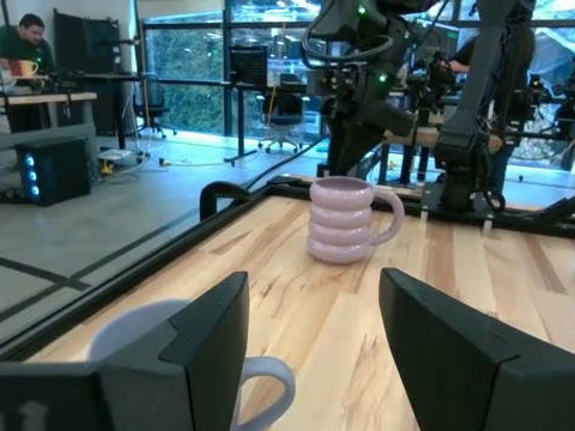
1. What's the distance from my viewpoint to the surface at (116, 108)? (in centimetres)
377.4
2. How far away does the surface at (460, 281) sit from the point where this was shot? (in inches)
20.0
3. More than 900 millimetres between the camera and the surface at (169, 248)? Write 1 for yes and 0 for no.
0
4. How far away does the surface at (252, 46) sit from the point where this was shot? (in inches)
138.2
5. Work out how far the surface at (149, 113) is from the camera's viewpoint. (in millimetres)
5086
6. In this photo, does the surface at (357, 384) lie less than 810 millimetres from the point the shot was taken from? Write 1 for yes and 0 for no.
1
